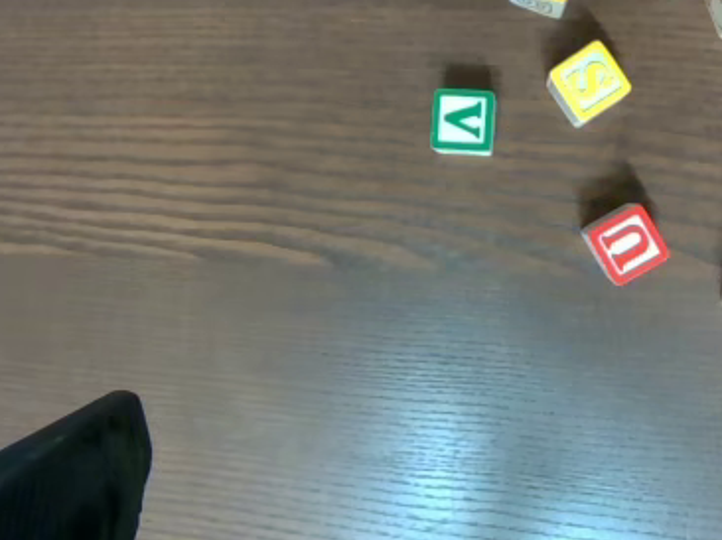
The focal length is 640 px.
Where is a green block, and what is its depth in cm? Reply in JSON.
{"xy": [466, 107], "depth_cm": 31.7}
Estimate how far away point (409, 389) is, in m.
0.352
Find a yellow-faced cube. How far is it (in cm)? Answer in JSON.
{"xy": [588, 83], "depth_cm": 31.2}
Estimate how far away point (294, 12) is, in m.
0.357
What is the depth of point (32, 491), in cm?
7.4
